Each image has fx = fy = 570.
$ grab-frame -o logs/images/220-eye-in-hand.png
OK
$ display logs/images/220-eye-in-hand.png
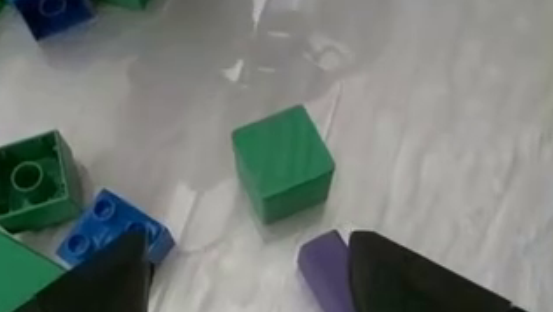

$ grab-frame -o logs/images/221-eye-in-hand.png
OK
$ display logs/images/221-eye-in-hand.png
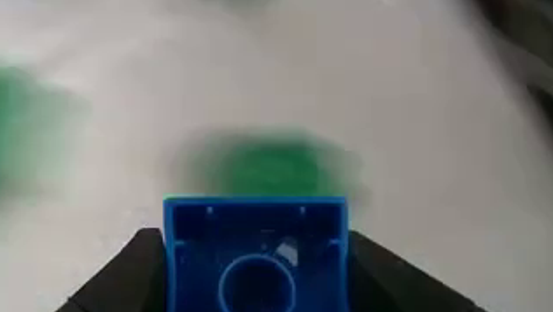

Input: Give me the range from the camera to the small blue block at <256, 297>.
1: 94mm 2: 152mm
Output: 1: 94mm
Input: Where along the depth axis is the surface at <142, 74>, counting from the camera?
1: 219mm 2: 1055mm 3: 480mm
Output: 1: 219mm
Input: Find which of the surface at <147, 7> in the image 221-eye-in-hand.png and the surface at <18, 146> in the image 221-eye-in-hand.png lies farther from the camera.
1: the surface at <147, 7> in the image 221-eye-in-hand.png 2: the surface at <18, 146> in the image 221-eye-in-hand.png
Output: 1: the surface at <147, 7> in the image 221-eye-in-hand.png
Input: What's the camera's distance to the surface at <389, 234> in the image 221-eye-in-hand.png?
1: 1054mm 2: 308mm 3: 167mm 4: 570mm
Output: 2: 308mm
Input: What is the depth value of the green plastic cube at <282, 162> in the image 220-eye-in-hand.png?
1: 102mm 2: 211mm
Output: 2: 211mm
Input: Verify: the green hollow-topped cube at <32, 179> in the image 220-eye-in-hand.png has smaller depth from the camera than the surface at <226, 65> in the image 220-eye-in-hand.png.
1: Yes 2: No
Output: 1: Yes
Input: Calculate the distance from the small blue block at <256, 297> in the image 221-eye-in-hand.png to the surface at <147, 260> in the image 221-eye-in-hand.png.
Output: 19mm.
